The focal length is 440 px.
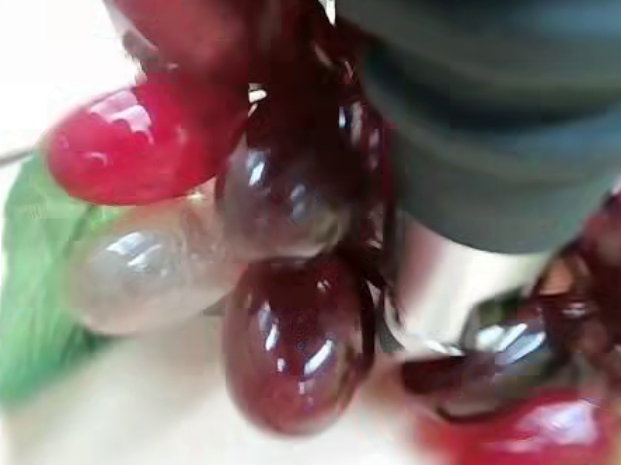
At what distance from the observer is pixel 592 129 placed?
5.3 cm

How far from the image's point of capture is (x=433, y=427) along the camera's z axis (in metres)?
0.09

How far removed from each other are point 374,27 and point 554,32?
0.067 feet

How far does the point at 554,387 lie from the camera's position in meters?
0.09

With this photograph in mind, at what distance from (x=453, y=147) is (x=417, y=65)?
0.01 m

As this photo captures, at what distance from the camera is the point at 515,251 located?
0.231 feet

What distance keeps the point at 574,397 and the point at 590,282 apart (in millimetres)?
23

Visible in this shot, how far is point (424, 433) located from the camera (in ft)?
0.32

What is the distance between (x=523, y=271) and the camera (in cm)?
7.3

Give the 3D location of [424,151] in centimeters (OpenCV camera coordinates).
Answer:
(1.6, -1.1, 6.3)

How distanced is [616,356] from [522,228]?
0.04 meters

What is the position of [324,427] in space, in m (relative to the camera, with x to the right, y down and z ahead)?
(0.003, 0.039, 0.089)

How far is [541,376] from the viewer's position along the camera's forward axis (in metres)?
0.09

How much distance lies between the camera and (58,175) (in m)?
0.07

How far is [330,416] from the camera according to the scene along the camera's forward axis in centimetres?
8.7

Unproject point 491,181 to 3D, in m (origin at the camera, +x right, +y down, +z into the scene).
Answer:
(0.024, -0.007, 0.061)
